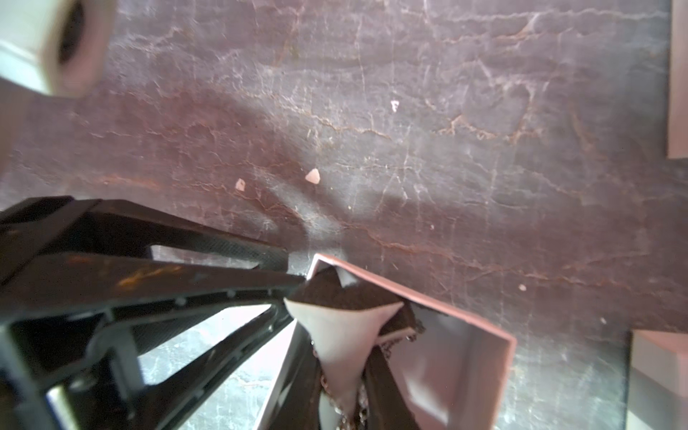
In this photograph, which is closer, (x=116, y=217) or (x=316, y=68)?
(x=116, y=217)

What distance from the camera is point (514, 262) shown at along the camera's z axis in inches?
4.98

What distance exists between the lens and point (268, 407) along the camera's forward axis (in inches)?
2.55

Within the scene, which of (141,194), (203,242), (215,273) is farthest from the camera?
(141,194)

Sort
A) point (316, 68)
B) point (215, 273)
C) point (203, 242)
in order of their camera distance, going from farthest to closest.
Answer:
1. point (316, 68)
2. point (203, 242)
3. point (215, 273)

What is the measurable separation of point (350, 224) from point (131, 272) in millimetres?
99

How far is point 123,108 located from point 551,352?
29.8cm

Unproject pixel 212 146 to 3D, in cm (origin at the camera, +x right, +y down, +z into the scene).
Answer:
(-8.3, -3.9, 15.7)

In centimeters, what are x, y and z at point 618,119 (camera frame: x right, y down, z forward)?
(13.5, -4.1, 11.6)

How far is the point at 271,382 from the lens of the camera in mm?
154

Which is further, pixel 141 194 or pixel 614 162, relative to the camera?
pixel 141 194

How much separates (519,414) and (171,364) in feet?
0.710

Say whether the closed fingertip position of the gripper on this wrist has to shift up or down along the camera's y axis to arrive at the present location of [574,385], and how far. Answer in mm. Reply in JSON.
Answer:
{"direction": "down", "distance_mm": 33}

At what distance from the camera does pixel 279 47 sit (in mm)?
146

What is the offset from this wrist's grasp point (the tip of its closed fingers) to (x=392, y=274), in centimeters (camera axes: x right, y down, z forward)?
(3.0, -1.6, 4.3)

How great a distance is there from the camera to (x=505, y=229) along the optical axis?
0.416 ft

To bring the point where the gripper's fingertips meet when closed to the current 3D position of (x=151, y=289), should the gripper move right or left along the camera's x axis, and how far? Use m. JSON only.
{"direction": "left", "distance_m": 0.052}

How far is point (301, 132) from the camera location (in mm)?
146

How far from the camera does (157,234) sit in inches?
4.03

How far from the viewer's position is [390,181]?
0.137m

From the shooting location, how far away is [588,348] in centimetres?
12.1

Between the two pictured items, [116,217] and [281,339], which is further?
[281,339]

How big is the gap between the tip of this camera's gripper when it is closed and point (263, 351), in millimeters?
84

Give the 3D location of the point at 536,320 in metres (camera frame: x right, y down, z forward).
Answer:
(0.103, 0.054, 0.125)

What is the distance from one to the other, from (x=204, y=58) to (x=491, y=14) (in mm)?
169

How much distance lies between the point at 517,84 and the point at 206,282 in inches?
6.44

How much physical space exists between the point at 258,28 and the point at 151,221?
12.2cm
